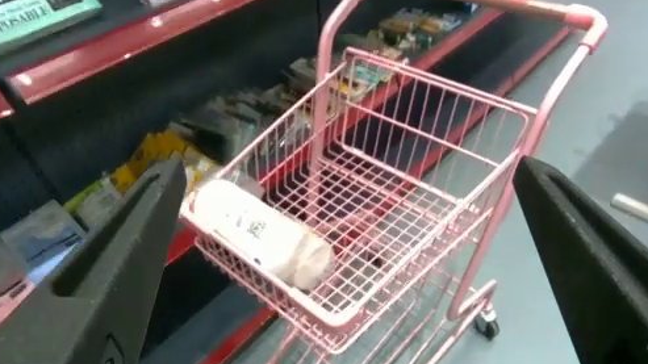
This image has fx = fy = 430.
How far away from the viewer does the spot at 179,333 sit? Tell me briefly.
The camera is separated from the spot at 179,333 by 1.166 m.
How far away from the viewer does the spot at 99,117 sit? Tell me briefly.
The camera is separated from the spot at 99,117 by 0.929 m.
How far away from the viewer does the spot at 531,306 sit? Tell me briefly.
The camera is separated from the spot at 531,306 by 1.244 m.
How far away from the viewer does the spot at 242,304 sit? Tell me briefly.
The camera is separated from the spot at 242,304 by 1.200 m.
